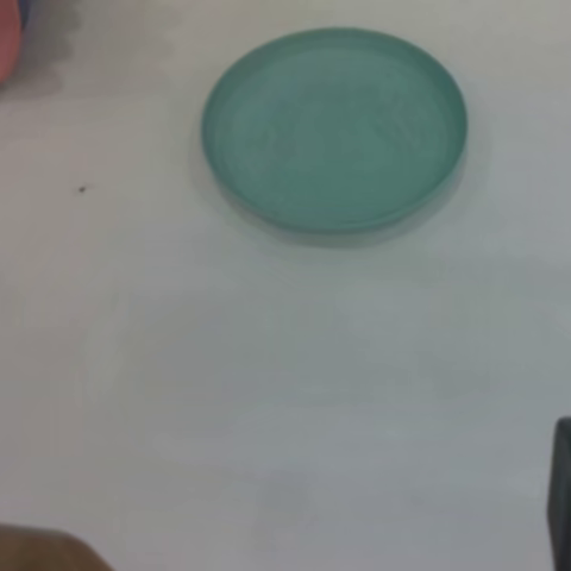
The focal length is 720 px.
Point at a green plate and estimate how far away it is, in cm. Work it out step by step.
Position in the image: (334, 127)
Edge pixels: (202, 130), (465, 130)
Size in pixels = 465 - 202 = 263 px
True size ~ 20.4 cm
Distance from the camera = focal length * true size / size in pixels = 720 * 20.4 / 263 = 55.8 cm
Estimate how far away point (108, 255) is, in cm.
52.0
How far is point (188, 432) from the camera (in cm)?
45.3
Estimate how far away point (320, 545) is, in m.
0.418
